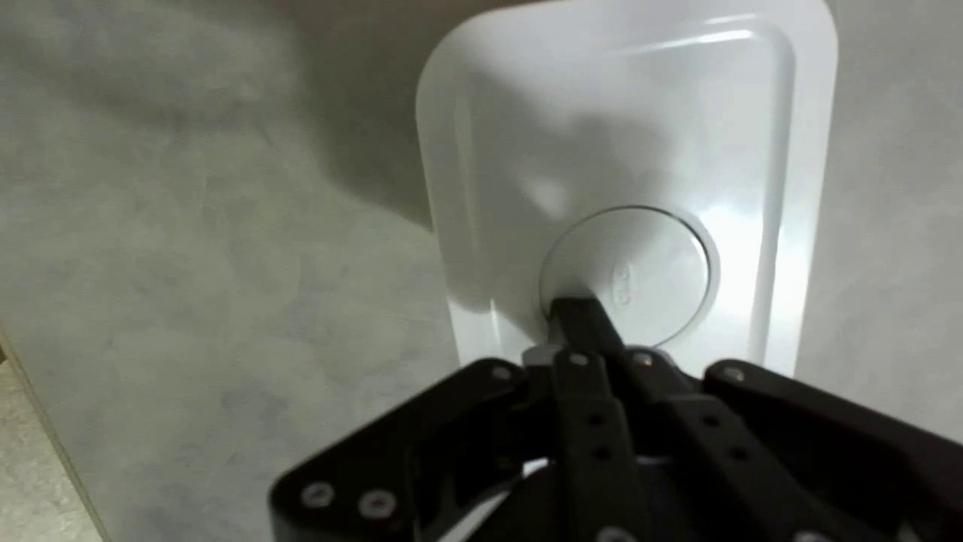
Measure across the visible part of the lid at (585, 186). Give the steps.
Real size ≈ 10.9 cm
Opposite edges: (426, 185), (822, 188)
Size in the image = sqrt((822 - 426)^2 + (188 - 185)^2) = 396 px
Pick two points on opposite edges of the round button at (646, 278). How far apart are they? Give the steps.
Real size ≈ 4.9 cm
Opposite edges: (560, 240), (703, 303)
Size in the image = sqrt((703 - 560)^2 + (303 - 240)^2) = 156 px
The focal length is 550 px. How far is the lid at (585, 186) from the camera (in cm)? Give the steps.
Distance from the camera = focal length * real size / size in the image = 550 * 10.9 / 396 = 15.1 cm
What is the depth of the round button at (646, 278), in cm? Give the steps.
Distance from the camera = focal length * real size / size in the image = 550 * 4.9 / 156 = 17.3 cm
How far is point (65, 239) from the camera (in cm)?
33.3
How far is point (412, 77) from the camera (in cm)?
29.1
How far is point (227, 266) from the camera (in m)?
0.343
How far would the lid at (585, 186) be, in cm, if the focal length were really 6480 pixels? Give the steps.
Distance from the camera = focal length * real size / size in the image = 6480 * 10.9 / 396 = 178.4 cm
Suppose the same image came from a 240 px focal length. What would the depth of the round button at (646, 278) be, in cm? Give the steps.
Distance from the camera = focal length * real size / size in the image = 240 * 4.9 / 156 = 7.5 cm
